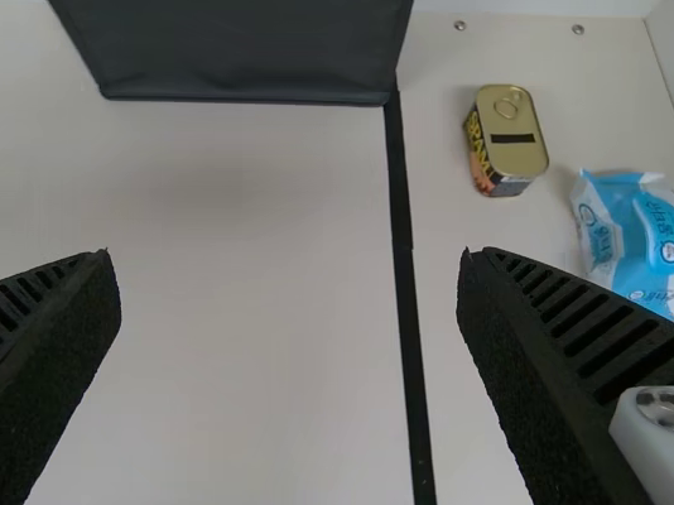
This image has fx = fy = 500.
* **depth at the small gold-lidded rectangular tin at (x=504, y=131) (inches):** 18
* **the small gold-lidded rectangular tin at (x=504, y=131) measured length (inches):** 4
* **the black strip at (x=425, y=500) distance to camera (inches):** 15
